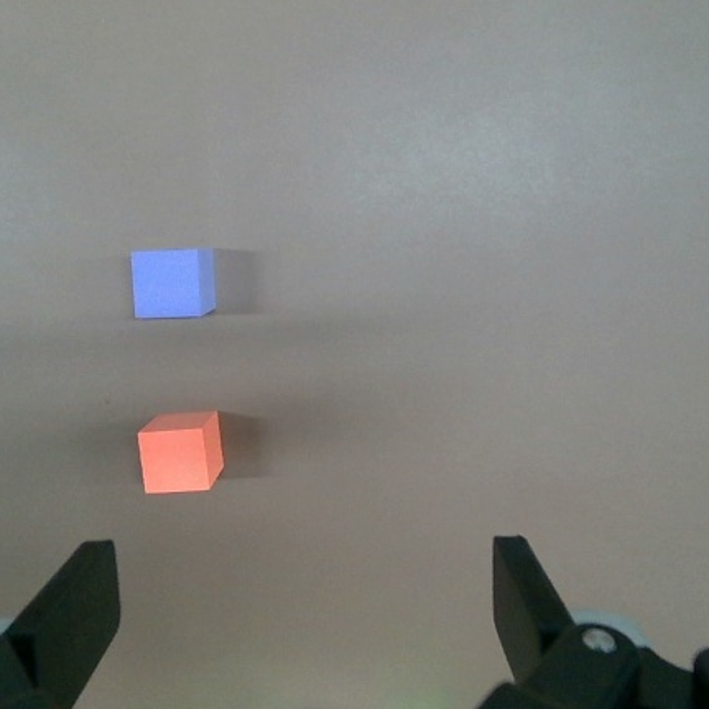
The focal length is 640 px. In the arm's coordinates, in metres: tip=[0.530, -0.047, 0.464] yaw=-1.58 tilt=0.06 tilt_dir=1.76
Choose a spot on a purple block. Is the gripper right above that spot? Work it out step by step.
Purple block: at (171, 283)
Going straight down, the gripper lands at: (359, 317)
Offset right in the image ~ -0.163 m
Offset up in the image ~ 0.038 m
Image right, in the arm's axes = (cos(yaw), sin(yaw)) = (cos(-1.58), sin(-1.58)) = (-0.009, -1.000)
Image up, in the arm's axes = (-sin(yaw), cos(yaw)) = (1.000, -0.009)
Move = offset right * image right + offset up * image up = -0.163 * (-0.009, -1.000) + 0.038 * (1.000, -0.009) = (0.039, 0.163) m
New position = tip + move = (0.530, -0.047) + (0.039, 0.163) = (0.569, 0.116) m
Length of the move = sqrt(0.039**2 + 0.163**2) = 0.168 m
Lined up (within 0.02 m)? 0.168 >= 0.02, so no
